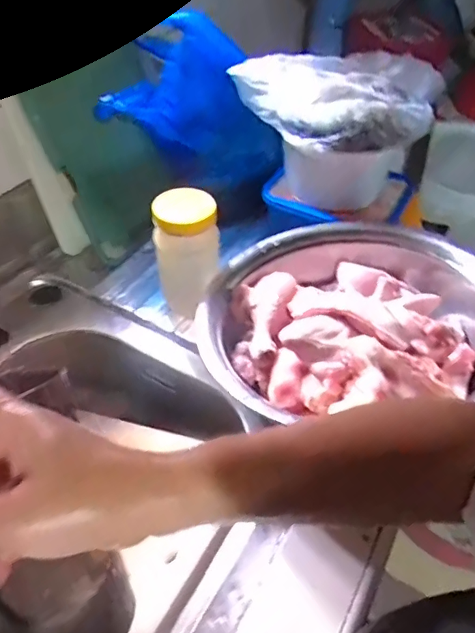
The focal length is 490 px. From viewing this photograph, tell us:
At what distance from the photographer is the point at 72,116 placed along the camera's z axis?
0.630 m

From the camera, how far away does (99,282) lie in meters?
0.730

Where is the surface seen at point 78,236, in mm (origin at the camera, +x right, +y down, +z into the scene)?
(-230, -116, 705)

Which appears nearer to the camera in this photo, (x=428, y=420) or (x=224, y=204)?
(x=428, y=420)

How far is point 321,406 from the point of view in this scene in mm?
470

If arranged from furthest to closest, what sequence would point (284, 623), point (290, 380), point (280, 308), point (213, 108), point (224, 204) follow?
point (224, 204) → point (213, 108) → point (280, 308) → point (290, 380) → point (284, 623)

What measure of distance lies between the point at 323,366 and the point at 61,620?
11.69 inches

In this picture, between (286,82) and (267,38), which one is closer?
(286,82)

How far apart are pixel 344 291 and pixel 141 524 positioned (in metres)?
0.447

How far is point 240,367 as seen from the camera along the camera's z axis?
1.749 feet

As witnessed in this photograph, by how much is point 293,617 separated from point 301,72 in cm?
64.7

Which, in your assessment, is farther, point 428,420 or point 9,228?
point 9,228

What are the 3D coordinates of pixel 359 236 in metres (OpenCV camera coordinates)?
(0.163, -0.107, 0.653)

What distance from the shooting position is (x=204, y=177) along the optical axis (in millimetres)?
857

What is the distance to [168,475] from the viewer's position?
0.724 ft

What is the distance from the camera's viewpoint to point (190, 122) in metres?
0.805

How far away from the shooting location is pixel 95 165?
676mm

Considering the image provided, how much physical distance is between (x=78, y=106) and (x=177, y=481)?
56.3 cm

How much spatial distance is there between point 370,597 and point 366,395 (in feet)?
0.535

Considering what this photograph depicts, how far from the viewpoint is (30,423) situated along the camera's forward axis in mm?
230

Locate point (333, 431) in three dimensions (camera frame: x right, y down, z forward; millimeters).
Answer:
(50, 60, 254)

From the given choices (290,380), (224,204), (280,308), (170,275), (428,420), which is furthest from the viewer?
(224,204)

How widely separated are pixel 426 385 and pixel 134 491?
31.2 centimetres
